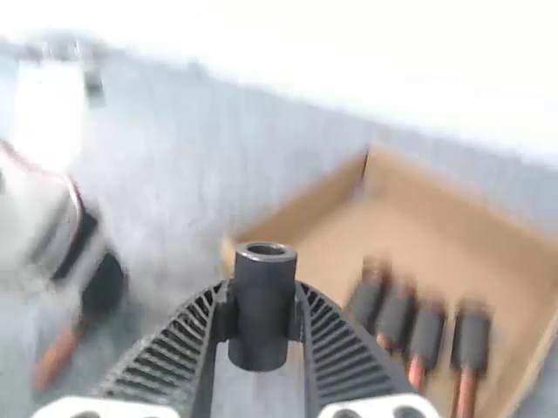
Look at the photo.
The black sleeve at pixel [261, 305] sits 4.6 in from the camera.
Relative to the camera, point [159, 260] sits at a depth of 10.5 in.
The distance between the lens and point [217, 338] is 4.3 in.
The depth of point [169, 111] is 16.4 in.
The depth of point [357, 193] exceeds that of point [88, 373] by 4.4 in.
